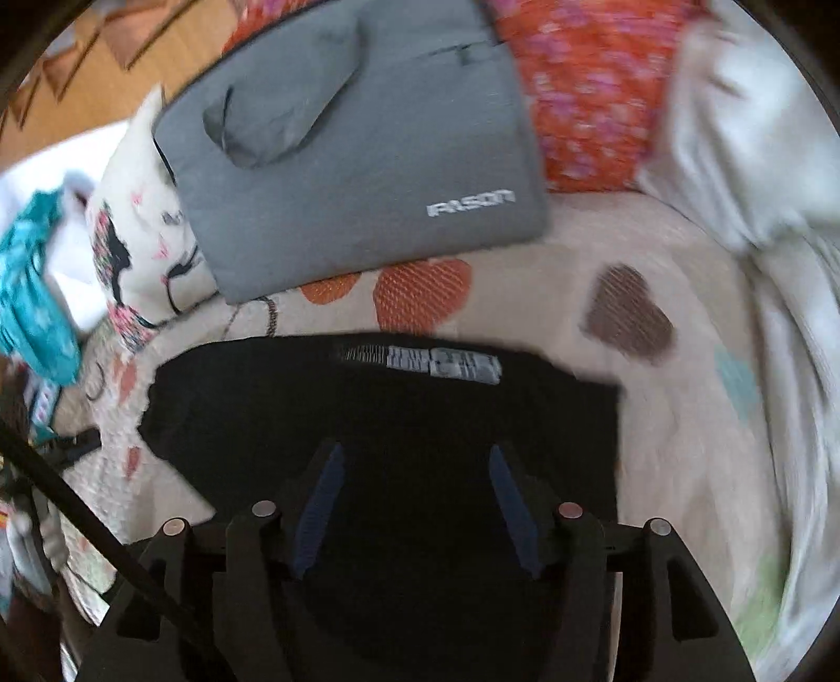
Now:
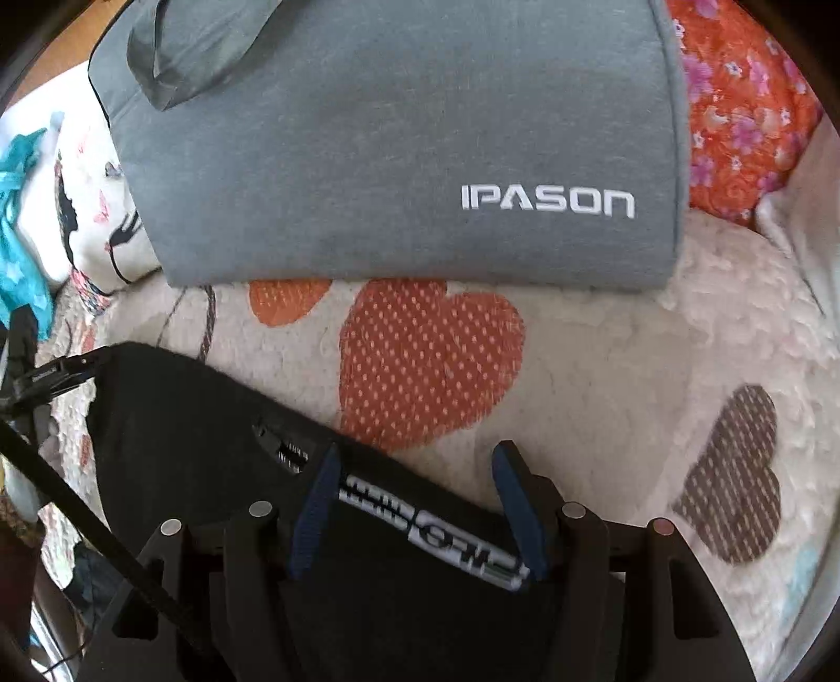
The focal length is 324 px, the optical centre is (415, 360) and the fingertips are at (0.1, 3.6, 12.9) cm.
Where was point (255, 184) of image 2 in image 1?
[305, 221]
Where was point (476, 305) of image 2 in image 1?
[446, 266]
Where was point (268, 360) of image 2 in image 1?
[326, 320]
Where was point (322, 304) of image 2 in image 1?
[358, 284]
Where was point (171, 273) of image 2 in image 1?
[236, 289]
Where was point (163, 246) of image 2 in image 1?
[225, 272]
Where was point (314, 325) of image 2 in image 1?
[354, 296]
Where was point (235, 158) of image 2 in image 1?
[290, 205]
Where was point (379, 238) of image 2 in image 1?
[387, 241]
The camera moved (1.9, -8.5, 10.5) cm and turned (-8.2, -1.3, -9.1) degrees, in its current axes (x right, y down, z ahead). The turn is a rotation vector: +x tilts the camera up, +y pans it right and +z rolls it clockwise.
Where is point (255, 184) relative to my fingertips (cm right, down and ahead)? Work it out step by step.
Same point in image 1: (305, 221)
Lens distortion: too large to triangulate
Depth by eye ~ 14.4 cm
Right of the camera ~ -8.9 cm
Down from the camera ~ -9.8 cm
Offset = (right, down, depth) - fingertips = (-8.9, -9.8, 14.4) - (0.1, 3.6, 12.9) = (-9.0, -13.4, 1.5) cm
Between the fingers? no
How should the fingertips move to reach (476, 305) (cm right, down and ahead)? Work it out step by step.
Same point in image 1: (446, 266)
Lens distortion: small
With the camera's turn undone = (446, 266) rotated by (8.2, 1.3, 9.1) degrees = (474, 220)
Shift in y = 220 - 305 = -85 px
Pixels from centre = 220 - 360 = -140 px
Depth = (focal length * move down - pixels from centre * move ahead) / shift = (324 * (-8.5) - (-140) * 10.5) / (-85) = (-2754 - (-1470)) / (-85) = -1284 / (-85) = 15.1 cm
Right of the camera = (x - centre x) * depth / focal length = (476 - 415) * 15.1 / 324 = 2.8 cm
Down from the camera = (y - centre y) * depth / focal length = (305 - 360) * 15.1 / 324 = -2.6 cm
Offset = (right, down, depth) - fingertips = (2.8, -2.6, 15.1) - (0.1, 3.6, 12.9) = (2.7, -6.2, 2.2) cm
Between the fingers? no
